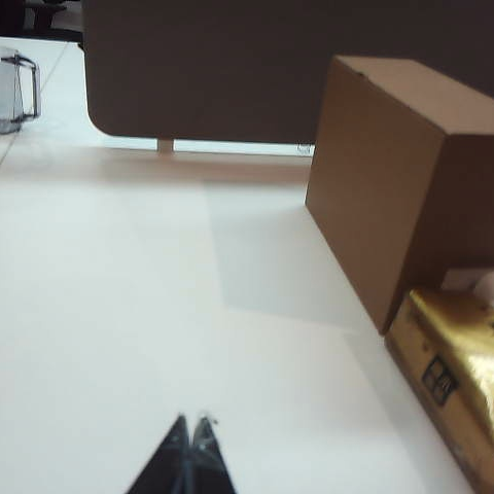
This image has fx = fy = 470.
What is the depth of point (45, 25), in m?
3.091
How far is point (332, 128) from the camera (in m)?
0.477
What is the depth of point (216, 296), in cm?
40.2
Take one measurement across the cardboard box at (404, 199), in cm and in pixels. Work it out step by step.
Physical size ≈ 19.8 cm
Opposite edges: (359, 295), (459, 84)
Size in pixels = √((459 - 359)² + (295 - 84)²) = 233 px
